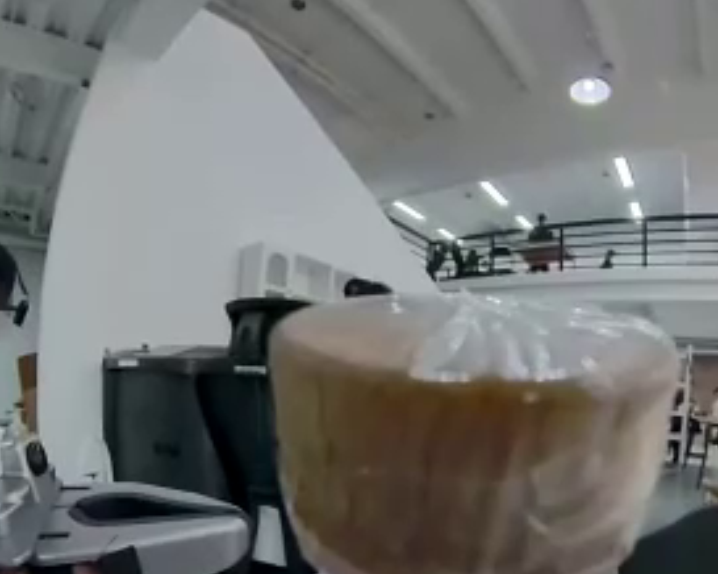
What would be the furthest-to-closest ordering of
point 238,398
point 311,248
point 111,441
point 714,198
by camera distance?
point 714,198, point 311,248, point 111,441, point 238,398

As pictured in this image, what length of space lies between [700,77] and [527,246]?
3366 mm

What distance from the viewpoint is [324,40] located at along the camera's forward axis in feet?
16.742

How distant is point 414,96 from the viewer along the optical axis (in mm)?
5775

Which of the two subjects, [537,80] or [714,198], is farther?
[537,80]

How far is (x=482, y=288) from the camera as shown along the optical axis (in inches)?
214.93

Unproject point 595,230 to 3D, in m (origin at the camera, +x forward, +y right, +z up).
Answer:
(5.290, 3.381, 0.989)

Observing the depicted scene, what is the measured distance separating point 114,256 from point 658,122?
600.4 cm

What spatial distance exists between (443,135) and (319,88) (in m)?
1.939

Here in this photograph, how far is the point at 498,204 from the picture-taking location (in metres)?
6.952

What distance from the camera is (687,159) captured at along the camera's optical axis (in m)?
4.237

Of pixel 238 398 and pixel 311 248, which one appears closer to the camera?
pixel 238 398

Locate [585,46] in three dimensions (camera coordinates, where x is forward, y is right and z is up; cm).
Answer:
(442.4, 262.0, 323.6)

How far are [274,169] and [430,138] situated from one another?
157.01 inches

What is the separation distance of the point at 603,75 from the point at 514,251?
2712 mm

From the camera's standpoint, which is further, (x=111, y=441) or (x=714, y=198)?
(x=714, y=198)

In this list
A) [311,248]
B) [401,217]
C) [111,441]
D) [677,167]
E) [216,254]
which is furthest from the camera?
[401,217]

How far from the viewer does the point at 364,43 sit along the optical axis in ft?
16.548

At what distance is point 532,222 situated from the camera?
7.018 m

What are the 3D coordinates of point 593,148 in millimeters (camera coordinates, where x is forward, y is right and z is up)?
(4987, 3089, 2084)

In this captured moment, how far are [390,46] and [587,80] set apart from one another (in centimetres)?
234.5

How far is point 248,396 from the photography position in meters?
0.930

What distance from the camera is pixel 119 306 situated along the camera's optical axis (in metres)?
2.154
